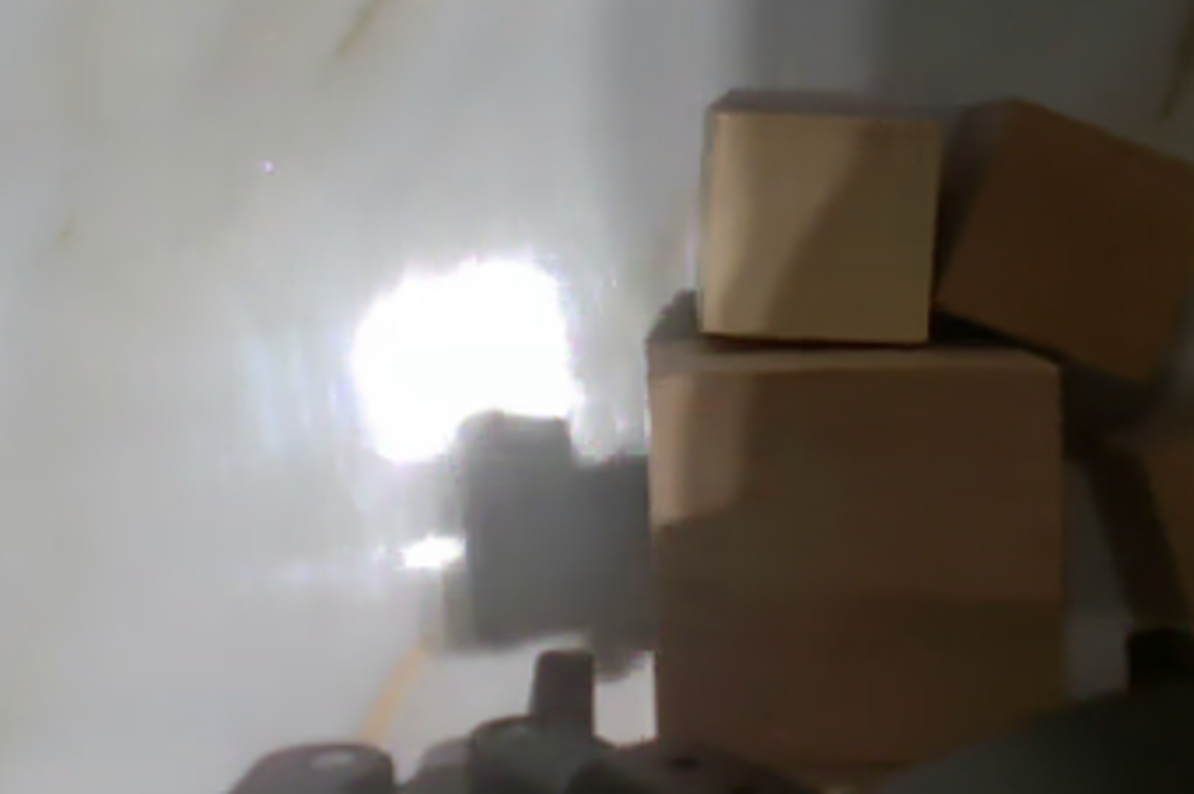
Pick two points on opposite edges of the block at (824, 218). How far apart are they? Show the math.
Real span ≈ 3.0 cm
Endpoints: (705, 213), (936, 224)
Span in the image = √((936 - 705)² + (224 - 213)²) = 231 px
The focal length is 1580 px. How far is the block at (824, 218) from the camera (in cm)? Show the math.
Depth = focal length × real span / span in the image = 1580 × 3.0 / 231 = 20.5 cm
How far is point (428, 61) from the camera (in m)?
0.237
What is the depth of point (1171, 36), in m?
0.235
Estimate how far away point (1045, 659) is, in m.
0.185
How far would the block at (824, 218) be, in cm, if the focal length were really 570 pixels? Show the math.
Depth = focal length × real span / span in the image = 570 × 3.0 / 231 = 7.4 cm
